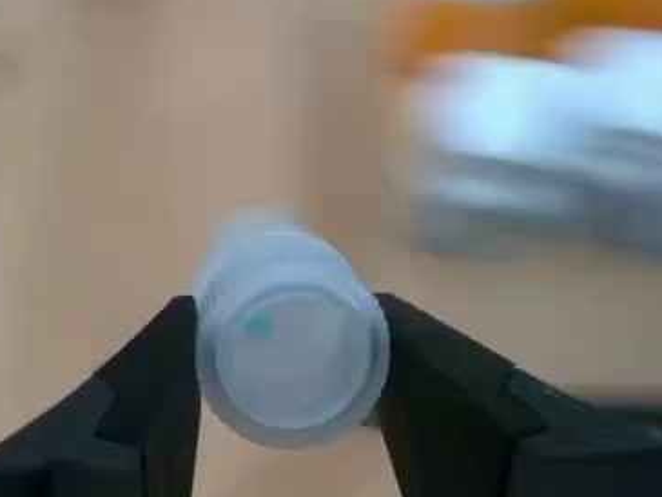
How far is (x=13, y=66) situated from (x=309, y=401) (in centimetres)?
48.2

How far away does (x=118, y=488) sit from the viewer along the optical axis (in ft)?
0.164

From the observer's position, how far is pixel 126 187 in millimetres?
428

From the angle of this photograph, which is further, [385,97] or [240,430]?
[385,97]

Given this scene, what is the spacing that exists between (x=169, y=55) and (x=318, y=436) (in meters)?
0.432

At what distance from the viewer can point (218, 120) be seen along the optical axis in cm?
44.9

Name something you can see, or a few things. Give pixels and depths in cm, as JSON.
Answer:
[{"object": "pale vial", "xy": [283, 350], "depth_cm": 9.6}]

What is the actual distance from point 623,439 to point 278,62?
0.438 metres

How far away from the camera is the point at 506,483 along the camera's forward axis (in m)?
0.068

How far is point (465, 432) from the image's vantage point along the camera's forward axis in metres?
0.076

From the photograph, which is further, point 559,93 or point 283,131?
point 283,131

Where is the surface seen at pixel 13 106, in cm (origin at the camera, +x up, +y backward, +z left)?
(11.8, -44.7, 26.1)

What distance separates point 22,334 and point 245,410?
358 mm

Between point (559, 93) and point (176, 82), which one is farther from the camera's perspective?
point (176, 82)

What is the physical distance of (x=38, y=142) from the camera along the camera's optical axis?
43.8 centimetres

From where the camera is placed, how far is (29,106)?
448 millimetres

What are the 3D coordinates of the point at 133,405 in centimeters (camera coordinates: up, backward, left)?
(-1.8, -6.5, 2.3)

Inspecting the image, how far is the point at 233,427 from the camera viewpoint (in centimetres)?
10.0
